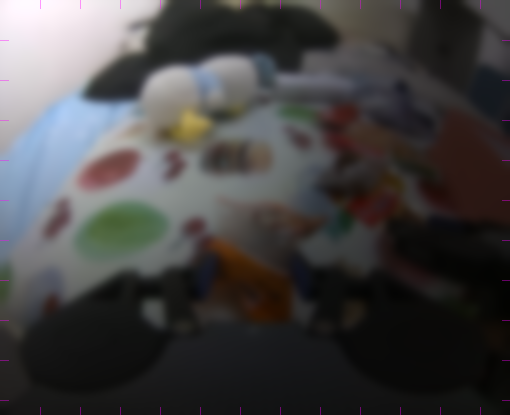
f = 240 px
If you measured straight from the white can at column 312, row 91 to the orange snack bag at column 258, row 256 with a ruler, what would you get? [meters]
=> 0.459
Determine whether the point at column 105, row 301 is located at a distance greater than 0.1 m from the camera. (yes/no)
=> No
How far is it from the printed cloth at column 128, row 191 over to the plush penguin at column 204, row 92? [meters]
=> 0.177
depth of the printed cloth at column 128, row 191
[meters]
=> 0.263
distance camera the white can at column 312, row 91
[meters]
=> 0.485
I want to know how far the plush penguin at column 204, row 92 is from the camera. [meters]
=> 0.319
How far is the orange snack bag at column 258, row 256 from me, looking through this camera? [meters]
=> 0.143
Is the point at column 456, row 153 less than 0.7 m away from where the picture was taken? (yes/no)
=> Yes
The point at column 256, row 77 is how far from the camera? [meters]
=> 0.396
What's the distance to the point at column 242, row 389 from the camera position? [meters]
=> 0.039
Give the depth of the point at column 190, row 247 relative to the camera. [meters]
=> 0.212
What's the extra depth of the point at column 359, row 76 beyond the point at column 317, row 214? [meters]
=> 0.272
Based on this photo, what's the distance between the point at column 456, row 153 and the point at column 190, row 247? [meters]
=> 0.422
